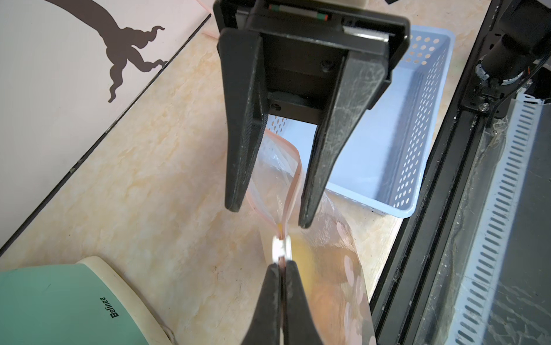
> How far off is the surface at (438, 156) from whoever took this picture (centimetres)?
35.2 cm, roughly.
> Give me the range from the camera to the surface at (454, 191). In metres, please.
Approximately 0.330 m.
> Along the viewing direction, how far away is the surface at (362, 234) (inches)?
About 13.3 in from the camera.
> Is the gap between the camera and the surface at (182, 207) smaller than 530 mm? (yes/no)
Yes
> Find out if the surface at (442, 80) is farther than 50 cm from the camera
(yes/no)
No
